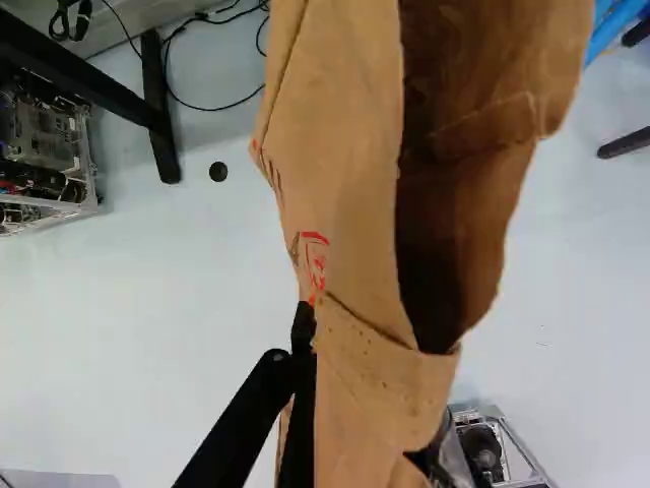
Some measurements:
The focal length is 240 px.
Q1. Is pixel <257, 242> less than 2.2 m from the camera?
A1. yes

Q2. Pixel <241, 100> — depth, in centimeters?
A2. 88.9

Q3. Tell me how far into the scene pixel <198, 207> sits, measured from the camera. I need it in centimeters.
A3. 91.8

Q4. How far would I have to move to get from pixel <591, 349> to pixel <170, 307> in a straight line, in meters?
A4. 1.504

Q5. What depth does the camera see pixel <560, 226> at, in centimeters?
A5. 77.5

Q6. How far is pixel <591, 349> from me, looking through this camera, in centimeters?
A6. 78.1

